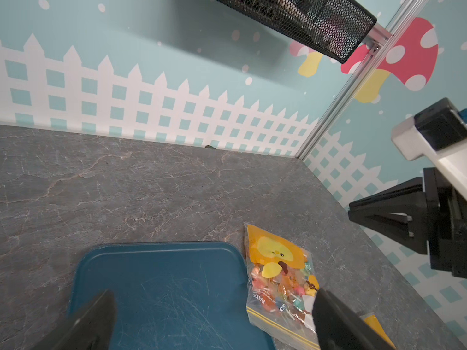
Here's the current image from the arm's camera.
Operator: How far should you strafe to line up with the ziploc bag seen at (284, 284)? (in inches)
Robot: 5.0 inches to the right
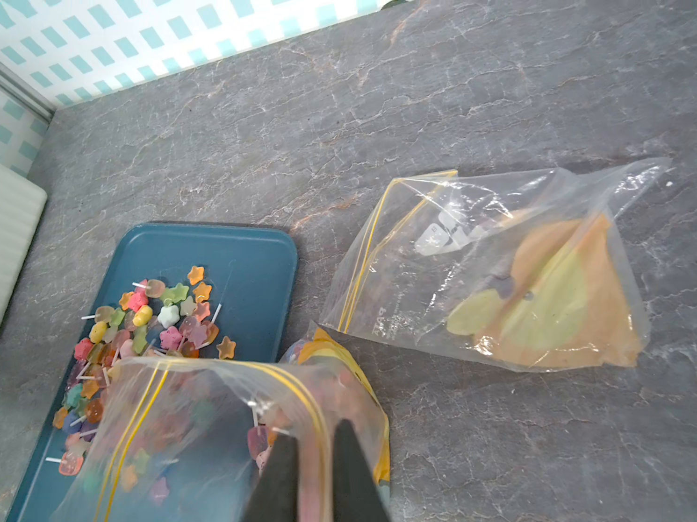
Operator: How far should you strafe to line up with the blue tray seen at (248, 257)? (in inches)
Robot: 2.9 inches to the left
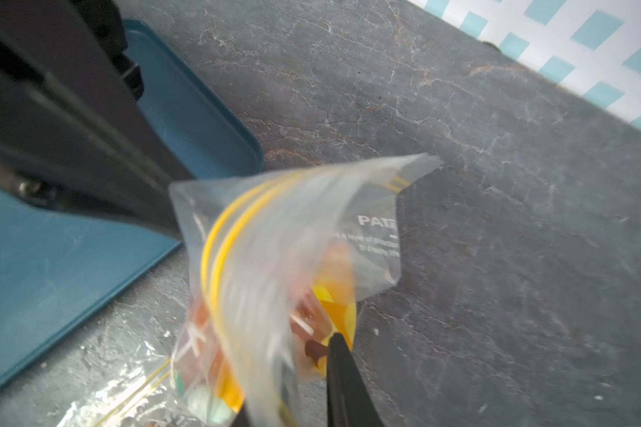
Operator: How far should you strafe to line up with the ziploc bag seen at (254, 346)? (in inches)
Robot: 0.6 inches to the left
